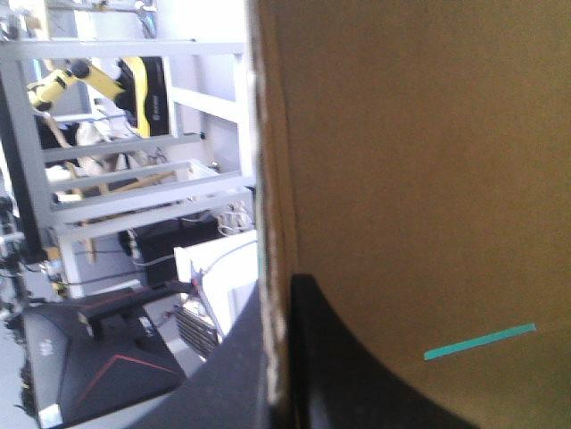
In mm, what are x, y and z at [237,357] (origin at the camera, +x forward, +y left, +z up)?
(79, 8, -29)

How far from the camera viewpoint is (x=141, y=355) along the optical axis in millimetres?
1208

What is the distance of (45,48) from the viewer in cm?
113.0

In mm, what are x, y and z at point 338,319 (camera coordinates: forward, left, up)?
(91, -12, -26)

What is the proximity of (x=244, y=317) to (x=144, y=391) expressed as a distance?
116.8 cm

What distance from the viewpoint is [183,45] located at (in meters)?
1.414

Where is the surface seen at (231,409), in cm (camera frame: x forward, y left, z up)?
(6.2, 0.7, -3.0)

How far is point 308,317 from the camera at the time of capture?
9.2 cm

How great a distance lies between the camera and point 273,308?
9.7 centimetres

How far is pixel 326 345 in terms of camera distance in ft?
0.268

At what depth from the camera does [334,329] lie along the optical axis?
8.8 centimetres

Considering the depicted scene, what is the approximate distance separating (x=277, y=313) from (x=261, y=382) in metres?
0.025

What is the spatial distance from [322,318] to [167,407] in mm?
38

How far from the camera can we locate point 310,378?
72mm

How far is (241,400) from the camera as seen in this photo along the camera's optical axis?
65 millimetres

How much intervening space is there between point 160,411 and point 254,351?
0.84 inches
